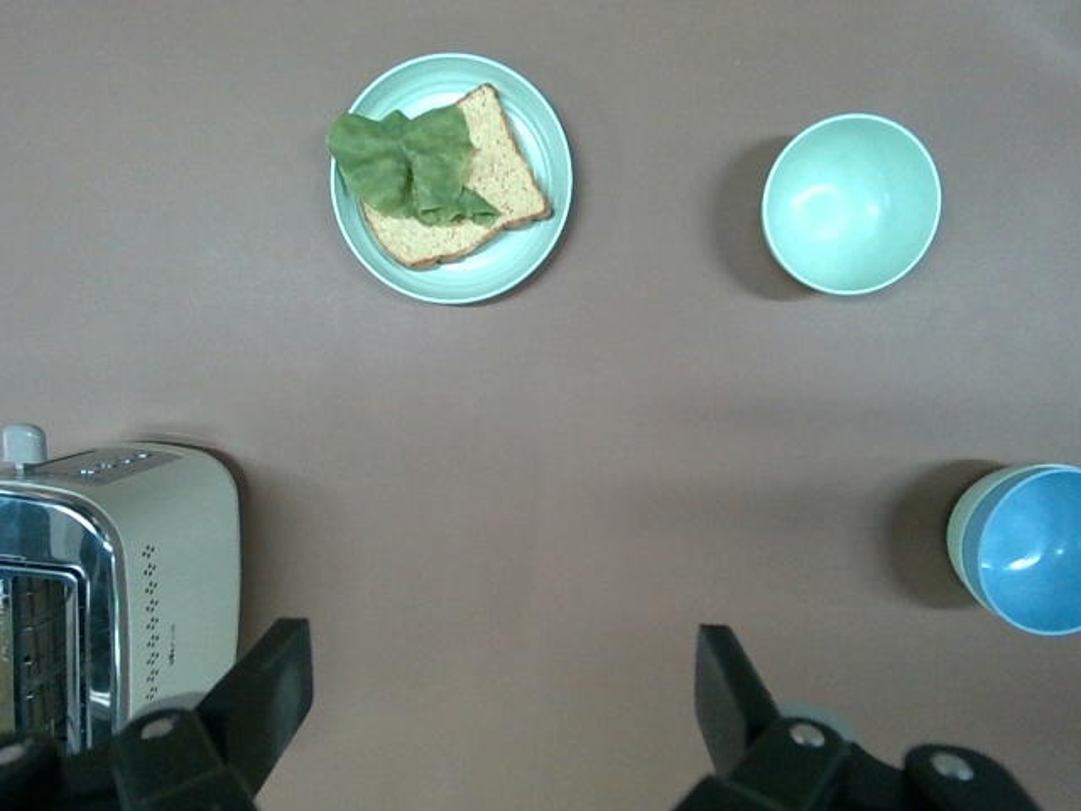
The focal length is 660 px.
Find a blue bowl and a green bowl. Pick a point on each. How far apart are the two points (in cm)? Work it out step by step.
Blue bowl: at (1037, 549), depth ≈ 55.8 cm
Green bowl: at (961, 538), depth ≈ 53.1 cm
Difference across the image ≈ 8.5 cm
Depth difference = 55.8 - 53.1 = 2.7 cm
Total distance = √(difference across the image² + depth difference²) = √(8.5² + 2.7²) = 8.9 cm
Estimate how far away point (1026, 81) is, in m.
0.534
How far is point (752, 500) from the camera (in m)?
0.581
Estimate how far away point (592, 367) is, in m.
0.573
